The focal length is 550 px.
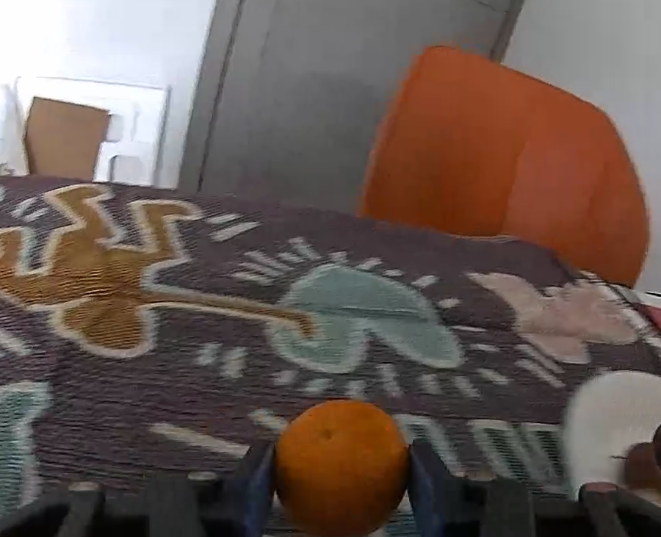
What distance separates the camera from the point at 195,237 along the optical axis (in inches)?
13.87

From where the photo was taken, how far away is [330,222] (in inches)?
16.82

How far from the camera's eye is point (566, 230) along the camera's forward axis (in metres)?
0.762

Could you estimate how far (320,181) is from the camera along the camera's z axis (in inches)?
66.87

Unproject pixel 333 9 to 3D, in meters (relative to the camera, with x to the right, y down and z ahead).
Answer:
(0.005, -0.742, 1.443)

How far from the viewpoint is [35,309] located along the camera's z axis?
9.59 inches

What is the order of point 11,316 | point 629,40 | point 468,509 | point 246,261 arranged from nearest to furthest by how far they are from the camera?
point 468,509 < point 11,316 < point 246,261 < point 629,40

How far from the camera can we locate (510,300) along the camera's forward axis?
0.384 meters

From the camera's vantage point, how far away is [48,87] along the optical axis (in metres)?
1.342

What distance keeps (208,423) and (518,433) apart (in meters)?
0.158

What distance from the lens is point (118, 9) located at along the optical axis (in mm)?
1310

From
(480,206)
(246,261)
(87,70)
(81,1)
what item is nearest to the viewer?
(246,261)

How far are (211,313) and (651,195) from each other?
3.497ft

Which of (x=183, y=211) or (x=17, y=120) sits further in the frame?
(x=17, y=120)

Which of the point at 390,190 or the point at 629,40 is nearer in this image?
the point at 390,190

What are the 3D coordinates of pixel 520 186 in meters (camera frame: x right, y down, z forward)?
(0.274, -0.123, 0.756)

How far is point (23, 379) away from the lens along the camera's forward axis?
20.1 centimetres

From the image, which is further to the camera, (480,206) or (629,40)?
(629,40)

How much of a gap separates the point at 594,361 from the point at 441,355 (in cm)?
12.8

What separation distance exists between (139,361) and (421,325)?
0.169 m

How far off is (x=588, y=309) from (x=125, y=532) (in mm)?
412

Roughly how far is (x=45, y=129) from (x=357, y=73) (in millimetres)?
915

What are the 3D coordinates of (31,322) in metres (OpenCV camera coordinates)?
(-0.143, 0.023, 0.234)
